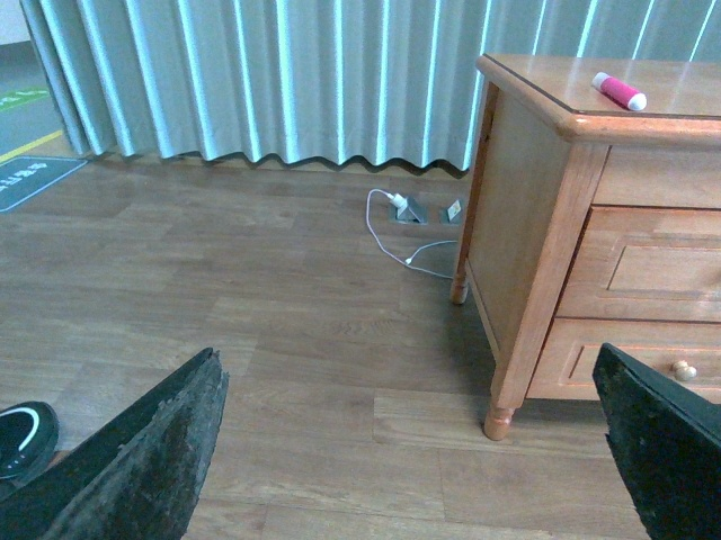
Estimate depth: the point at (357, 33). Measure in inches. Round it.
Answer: 58 inches
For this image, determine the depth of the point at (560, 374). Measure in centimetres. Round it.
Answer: 61 centimetres
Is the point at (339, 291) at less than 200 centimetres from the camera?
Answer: yes
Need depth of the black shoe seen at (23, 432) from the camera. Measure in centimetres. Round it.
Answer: 63 centimetres
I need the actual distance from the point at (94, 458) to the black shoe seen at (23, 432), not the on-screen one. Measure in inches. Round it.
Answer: 29 inches
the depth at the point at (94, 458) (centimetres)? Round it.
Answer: 7 centimetres
